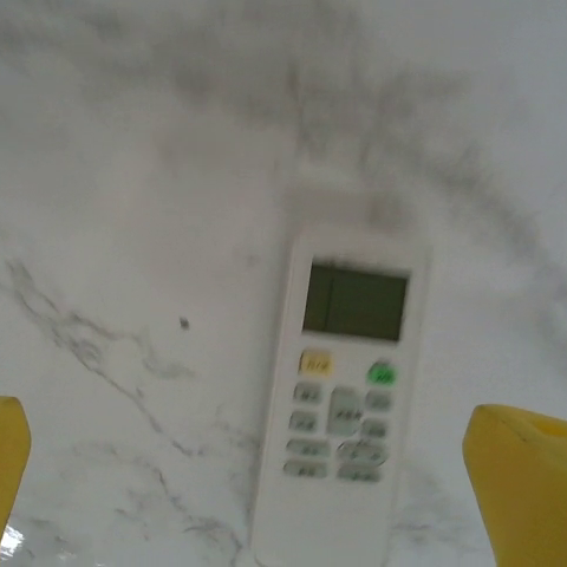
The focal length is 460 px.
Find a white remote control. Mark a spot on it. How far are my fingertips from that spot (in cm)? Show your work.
Where the fingertips would meet: pixel (247, 425), depth ≈ 9.5 cm
White remote control: pixel (356, 280), depth ≈ 17.1 cm
Forward = object depth − fingertip depth = 17.1 − 9.5 = 7.6 cm
Right of the fingertips ≈ 4.1 cm
Down from the fingertips ≈ -3.0 cm
Distance = √(forward² + right² + down²) = √(7.6² + 4.1² + (-3.0)²) = 9.1 cm
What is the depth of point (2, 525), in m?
0.088
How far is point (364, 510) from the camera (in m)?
0.173
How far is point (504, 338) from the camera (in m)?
0.195
